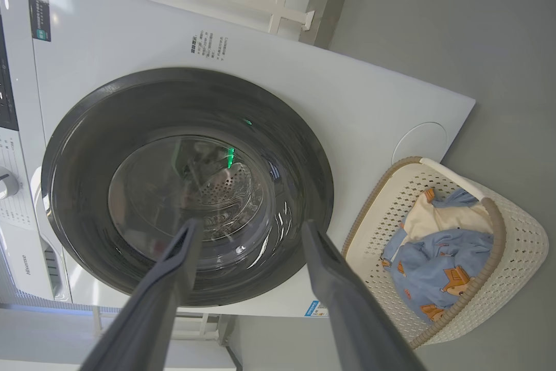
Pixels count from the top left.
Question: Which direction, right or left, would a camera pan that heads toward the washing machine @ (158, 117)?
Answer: Left

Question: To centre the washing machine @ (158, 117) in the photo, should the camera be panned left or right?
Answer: Left

